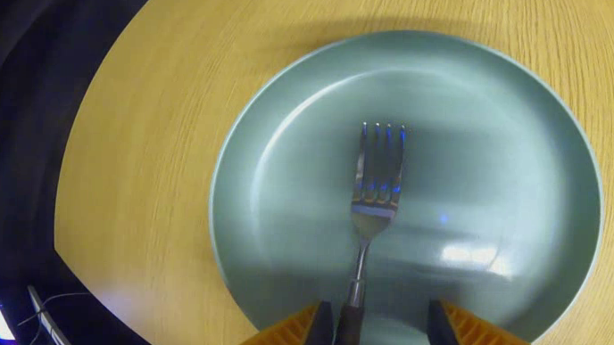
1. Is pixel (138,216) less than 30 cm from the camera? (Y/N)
Y
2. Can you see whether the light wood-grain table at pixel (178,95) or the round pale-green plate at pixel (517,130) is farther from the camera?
I think the light wood-grain table.
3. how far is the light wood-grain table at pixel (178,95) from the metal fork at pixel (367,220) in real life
Roughly 20.6 cm.
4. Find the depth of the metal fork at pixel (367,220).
The camera is 14.1 cm from the metal fork at pixel (367,220).
